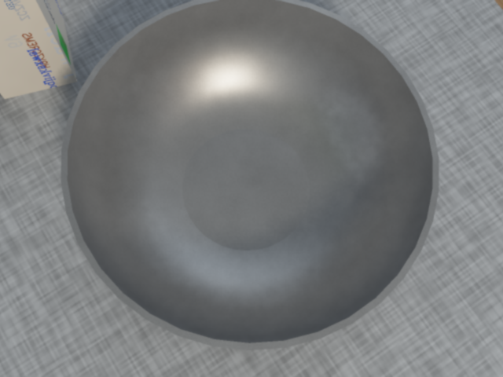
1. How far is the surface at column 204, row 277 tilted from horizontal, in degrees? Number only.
33
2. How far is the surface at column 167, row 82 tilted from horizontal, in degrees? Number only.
44
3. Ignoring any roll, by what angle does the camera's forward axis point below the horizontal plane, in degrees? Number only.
73
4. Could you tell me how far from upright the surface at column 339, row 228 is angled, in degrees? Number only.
57
